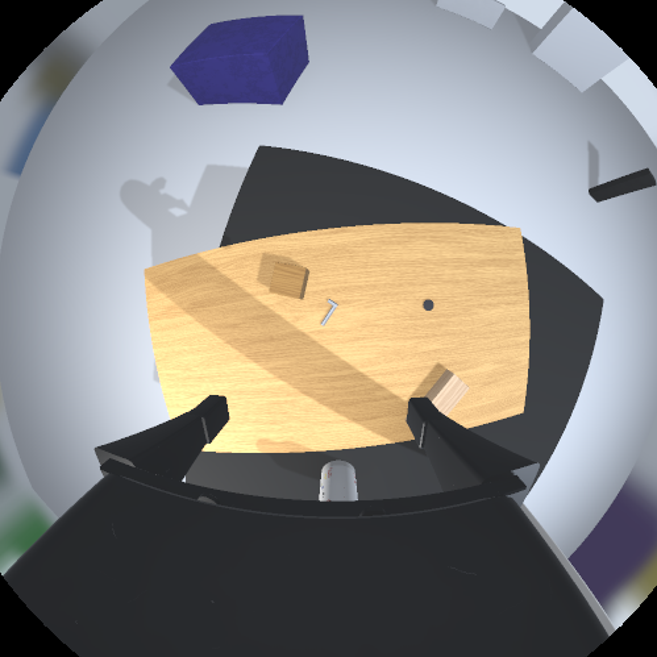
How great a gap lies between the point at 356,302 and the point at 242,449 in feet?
1.068

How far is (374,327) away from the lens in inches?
14.79

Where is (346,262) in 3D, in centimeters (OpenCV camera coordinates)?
(2.7, -9.8, 36.7)

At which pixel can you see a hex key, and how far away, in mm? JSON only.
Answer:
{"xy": [329, 312], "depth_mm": 370}

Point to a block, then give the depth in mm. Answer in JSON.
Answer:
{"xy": [289, 281], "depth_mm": 330}

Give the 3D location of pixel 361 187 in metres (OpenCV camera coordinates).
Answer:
(0.051, -0.222, 0.355)

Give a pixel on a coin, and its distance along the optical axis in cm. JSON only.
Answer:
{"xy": [428, 304], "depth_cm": 36.7}

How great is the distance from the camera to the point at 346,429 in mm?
395

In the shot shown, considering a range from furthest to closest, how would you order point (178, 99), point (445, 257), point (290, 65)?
point (178, 99) > point (290, 65) > point (445, 257)

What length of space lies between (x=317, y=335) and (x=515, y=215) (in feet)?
4.423

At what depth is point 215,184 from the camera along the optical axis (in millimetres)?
1047

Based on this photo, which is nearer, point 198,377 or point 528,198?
point 198,377

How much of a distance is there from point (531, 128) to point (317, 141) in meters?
1.466

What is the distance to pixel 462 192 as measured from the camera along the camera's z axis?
1014 millimetres

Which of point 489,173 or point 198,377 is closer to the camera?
point 198,377

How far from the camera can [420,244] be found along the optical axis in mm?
360

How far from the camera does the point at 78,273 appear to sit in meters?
1.117

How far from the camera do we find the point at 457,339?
14.69 inches

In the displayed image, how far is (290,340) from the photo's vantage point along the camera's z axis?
1.252 ft

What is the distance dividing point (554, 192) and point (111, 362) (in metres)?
2.968
